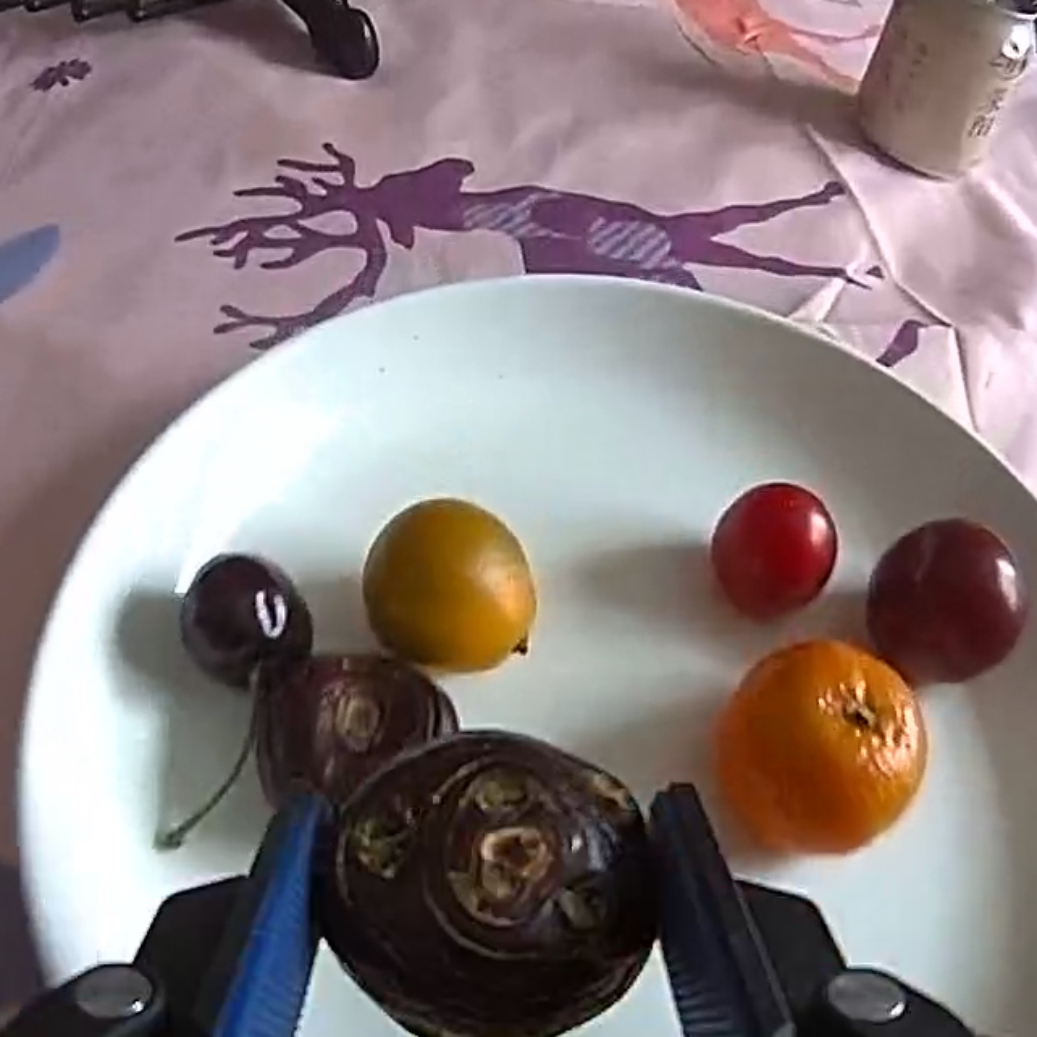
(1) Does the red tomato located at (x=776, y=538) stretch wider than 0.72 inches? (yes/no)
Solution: Yes.
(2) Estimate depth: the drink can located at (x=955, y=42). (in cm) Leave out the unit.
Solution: 33.4
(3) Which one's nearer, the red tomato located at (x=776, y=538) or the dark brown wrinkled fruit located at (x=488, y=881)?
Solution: dark brown wrinkled fruit
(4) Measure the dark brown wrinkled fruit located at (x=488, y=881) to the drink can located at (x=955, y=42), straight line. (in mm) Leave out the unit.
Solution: 386
